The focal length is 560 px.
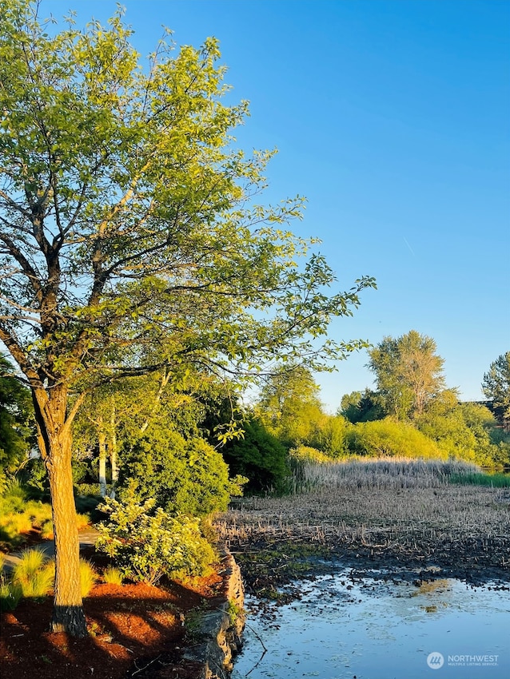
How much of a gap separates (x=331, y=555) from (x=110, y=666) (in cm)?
822

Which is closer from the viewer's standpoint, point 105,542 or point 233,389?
point 233,389

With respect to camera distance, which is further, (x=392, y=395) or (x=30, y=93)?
(x=392, y=395)

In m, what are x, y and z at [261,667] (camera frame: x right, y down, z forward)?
(0.08, 3.83, 6.56)

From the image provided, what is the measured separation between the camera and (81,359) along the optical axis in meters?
5.43

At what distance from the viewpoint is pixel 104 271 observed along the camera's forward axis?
17.9 feet

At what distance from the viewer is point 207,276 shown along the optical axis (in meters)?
5.04

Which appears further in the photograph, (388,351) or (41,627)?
(388,351)

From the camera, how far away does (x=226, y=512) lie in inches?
681

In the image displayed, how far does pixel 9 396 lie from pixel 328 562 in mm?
7474

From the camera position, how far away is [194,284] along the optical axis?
5739 millimetres

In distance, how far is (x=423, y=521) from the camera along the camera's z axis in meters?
16.0

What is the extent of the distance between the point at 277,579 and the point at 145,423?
379 cm

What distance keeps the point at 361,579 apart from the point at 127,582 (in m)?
4.80

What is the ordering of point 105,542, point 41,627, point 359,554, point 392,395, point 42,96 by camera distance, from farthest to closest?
point 392,395, point 359,554, point 105,542, point 41,627, point 42,96

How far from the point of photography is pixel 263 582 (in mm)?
10005

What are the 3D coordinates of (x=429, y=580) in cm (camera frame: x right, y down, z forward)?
(314, 433, 1011)

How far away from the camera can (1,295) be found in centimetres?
509

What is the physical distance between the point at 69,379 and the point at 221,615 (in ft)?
11.4

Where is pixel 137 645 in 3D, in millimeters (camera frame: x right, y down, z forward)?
(-1131, 2940, 5396)

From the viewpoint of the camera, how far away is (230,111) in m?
5.92

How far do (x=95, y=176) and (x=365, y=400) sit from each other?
184 ft

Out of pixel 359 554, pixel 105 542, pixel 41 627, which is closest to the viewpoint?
pixel 41 627
